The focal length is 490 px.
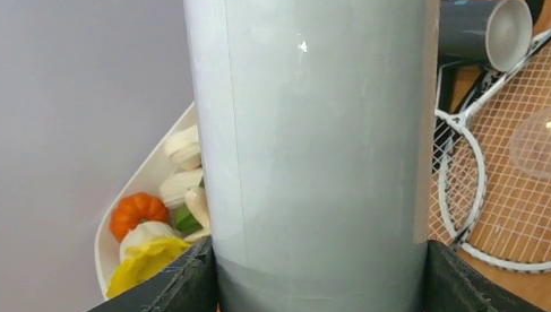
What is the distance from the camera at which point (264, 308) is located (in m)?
0.118

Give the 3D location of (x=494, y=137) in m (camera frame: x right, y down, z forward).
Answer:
(0.203, -0.018, 0.435)

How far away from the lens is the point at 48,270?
0.692m

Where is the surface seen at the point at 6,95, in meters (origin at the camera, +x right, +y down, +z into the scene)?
(-0.332, -0.073, 0.650)

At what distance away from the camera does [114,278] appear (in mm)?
518

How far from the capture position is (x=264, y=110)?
0.104 metres

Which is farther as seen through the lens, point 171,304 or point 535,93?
point 535,93

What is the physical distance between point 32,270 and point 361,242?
2.234 ft

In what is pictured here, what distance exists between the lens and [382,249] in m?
0.111

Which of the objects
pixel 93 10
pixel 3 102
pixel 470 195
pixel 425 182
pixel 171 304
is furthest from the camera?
pixel 93 10

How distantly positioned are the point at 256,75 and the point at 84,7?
0.665 metres

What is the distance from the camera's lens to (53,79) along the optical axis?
68.0 centimetres

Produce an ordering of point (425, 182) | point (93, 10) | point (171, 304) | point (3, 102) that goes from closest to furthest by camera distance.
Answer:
point (171, 304)
point (425, 182)
point (3, 102)
point (93, 10)

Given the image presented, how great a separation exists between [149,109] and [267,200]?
0.675 metres

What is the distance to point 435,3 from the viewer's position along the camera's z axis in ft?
0.351

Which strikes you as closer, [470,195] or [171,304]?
[171,304]

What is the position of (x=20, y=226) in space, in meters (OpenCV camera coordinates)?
(-0.331, 0.094, 0.670)

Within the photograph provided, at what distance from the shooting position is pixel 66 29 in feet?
2.242

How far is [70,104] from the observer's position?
69.4cm

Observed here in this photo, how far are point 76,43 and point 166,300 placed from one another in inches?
26.19

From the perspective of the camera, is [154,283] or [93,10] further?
[93,10]

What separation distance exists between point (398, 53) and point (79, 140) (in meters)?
0.668

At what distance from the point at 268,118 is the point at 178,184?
618 mm
